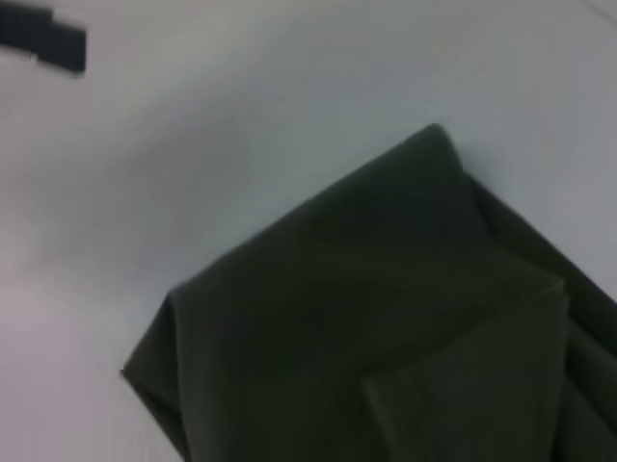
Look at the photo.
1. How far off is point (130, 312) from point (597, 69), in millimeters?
336
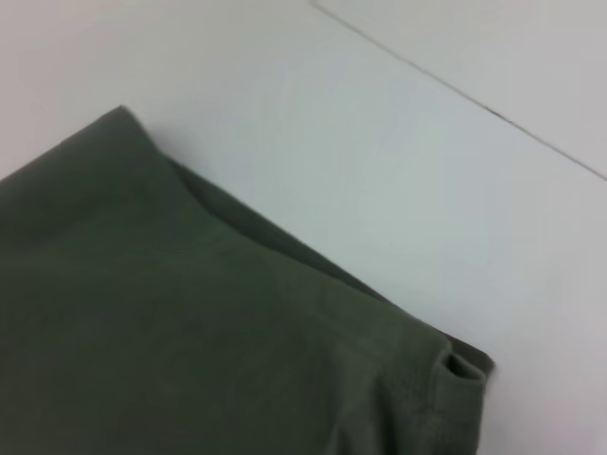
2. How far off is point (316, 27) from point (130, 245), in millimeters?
197
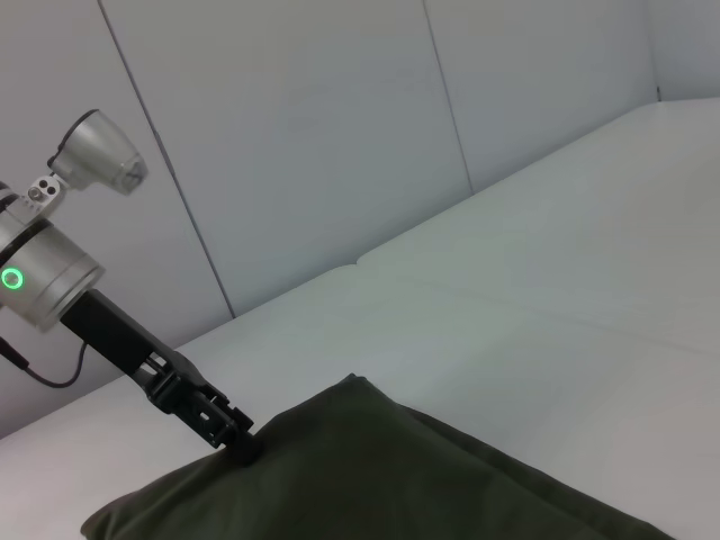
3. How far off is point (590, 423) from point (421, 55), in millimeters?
610
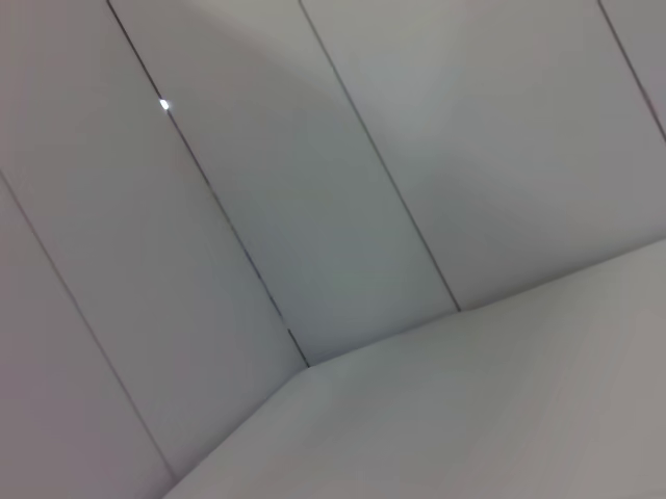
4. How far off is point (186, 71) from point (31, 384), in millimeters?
637
